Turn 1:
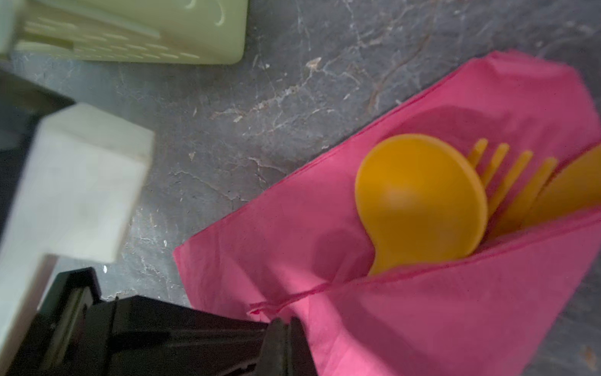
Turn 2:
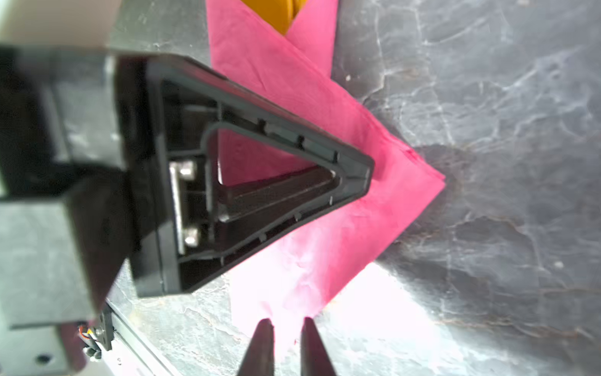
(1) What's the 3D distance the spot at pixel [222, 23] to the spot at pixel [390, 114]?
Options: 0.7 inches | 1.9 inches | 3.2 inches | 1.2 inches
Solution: 3.2 inches
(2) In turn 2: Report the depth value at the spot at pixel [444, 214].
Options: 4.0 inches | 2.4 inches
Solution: 4.0 inches
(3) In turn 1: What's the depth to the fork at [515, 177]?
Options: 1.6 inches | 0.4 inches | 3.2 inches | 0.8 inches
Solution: 3.2 inches
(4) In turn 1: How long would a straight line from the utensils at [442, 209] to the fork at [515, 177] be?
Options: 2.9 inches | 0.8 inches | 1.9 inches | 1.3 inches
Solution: 0.8 inches
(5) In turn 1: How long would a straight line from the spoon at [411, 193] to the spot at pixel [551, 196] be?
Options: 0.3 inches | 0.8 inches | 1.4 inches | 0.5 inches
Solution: 1.4 inches
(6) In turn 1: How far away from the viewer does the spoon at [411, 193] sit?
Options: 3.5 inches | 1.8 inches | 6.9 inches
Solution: 3.5 inches
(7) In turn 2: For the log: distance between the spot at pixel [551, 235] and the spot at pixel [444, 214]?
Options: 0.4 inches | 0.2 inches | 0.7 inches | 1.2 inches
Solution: 1.2 inches
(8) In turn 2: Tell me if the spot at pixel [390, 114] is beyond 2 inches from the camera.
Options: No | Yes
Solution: Yes
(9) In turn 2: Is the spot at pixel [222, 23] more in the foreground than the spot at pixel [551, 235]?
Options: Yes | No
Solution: No
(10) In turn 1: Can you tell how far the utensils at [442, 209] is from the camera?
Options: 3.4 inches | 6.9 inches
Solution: 3.4 inches
